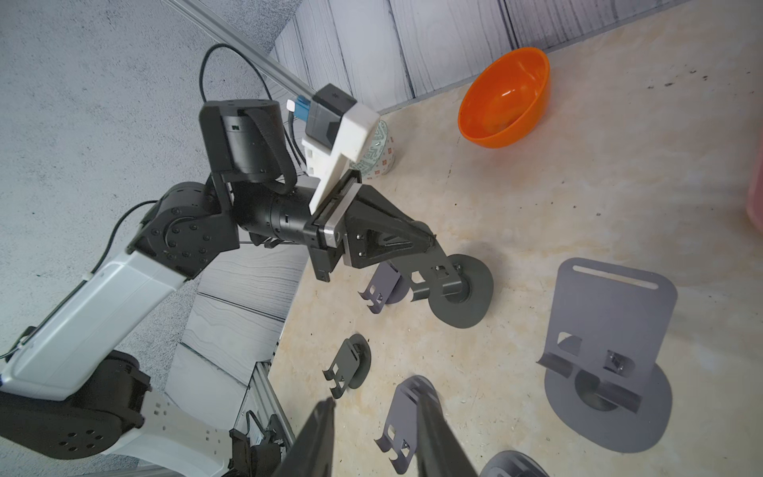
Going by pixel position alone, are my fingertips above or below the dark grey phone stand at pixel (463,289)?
Below.
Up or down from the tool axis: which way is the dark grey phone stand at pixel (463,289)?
down
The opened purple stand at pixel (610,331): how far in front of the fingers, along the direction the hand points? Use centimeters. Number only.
7.3
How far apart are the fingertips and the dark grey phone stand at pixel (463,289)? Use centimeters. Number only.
21.9
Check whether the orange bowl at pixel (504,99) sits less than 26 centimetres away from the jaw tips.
No.
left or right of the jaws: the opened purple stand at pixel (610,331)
right
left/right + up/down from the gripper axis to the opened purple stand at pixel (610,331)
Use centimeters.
right 15.1, down 3.1
